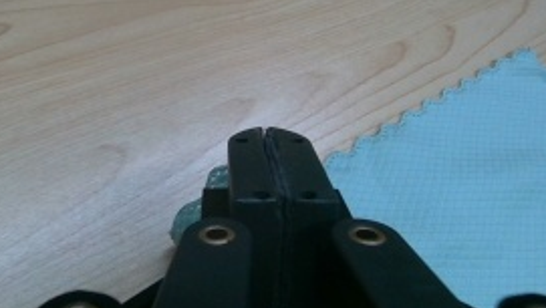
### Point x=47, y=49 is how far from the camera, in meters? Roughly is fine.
0.15 meters

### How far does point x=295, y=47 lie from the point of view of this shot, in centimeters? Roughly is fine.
18 centimeters

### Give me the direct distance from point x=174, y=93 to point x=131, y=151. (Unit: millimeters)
28 millimeters

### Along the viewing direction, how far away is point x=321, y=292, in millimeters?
81 millimeters

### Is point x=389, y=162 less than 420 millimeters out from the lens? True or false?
true

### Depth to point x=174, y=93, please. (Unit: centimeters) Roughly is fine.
16 centimeters

